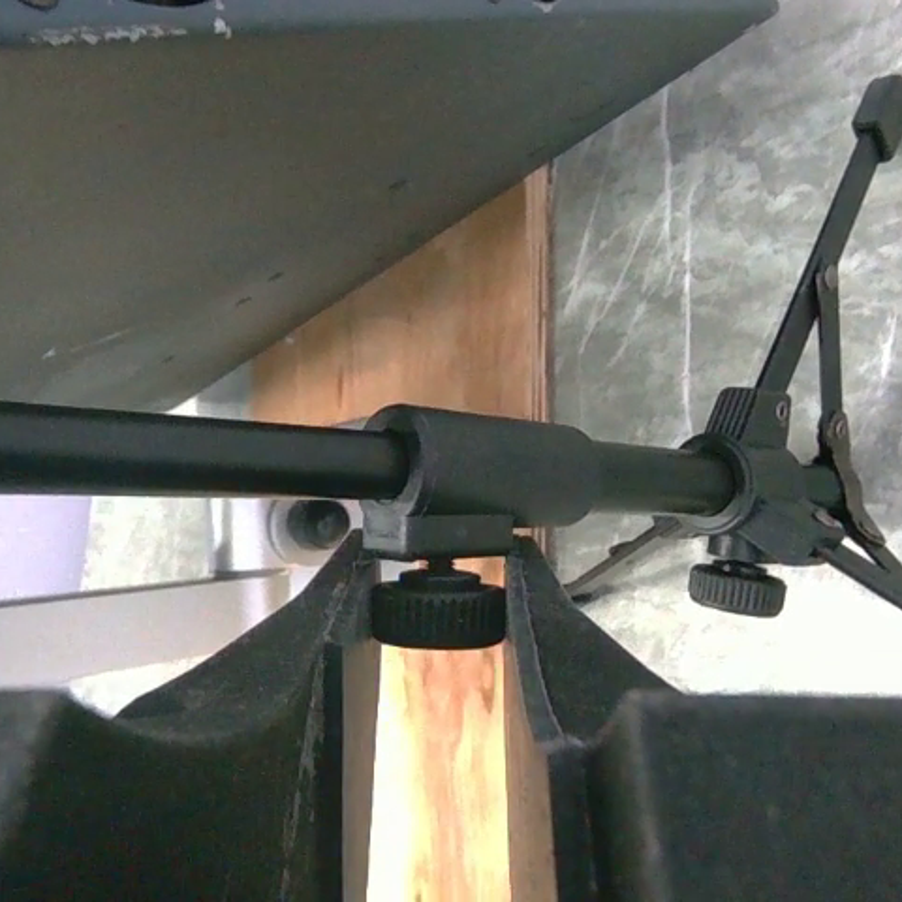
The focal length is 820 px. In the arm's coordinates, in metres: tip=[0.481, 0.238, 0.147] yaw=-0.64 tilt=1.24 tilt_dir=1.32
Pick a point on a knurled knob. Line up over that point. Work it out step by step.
Knurled knob: pixel (438, 609)
Spot straight below the gripper: (806, 569)
Offset right in the picture ≈ 0.021 m (as if seen from straight overhead; perspective puts the point's pixel left of the landing spot)
Offset up in the picture ≈ -0.012 m
Picture right, in the arm's axes = (cos(yaw), sin(yaw)) = (cos(-0.64), sin(-0.64)) = (0.802, -0.597)
Picture up, in the arm's axes = (-sin(yaw), cos(yaw)) = (0.597, 0.802)
Move = offset right * picture right + offset up * picture up = 0.021 * (0.802, -0.597) + (-0.012) * (0.597, 0.802) = (0.010, -0.022) m
Target = tip + move = (0.481, 0.238) + (0.010, -0.022) = (0.491, 0.216) m
Distance to move = sqrt(0.010^2 + (-0.022)^2) = 0.024 m
Lined up before moving (within 0.02 m)? 0.024 >= 0.02, so no
